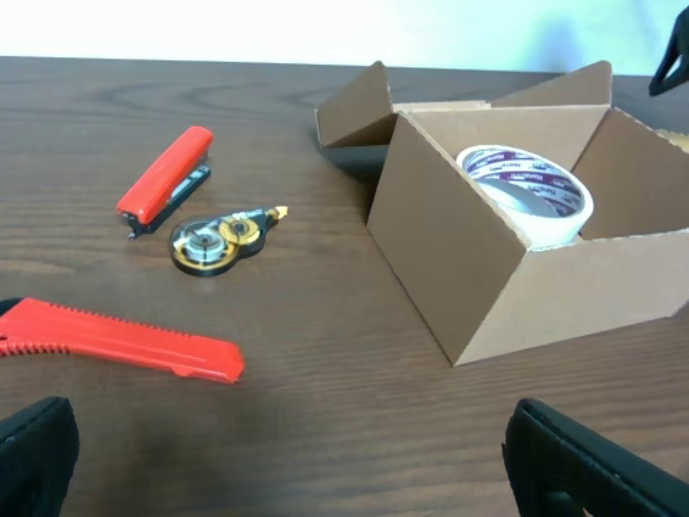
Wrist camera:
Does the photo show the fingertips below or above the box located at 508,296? below
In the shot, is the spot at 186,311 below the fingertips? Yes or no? no
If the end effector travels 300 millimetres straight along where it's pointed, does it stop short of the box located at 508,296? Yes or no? no
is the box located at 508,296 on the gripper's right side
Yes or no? yes
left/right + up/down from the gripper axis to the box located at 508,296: 115 millimetres to the right / 51 millimetres down
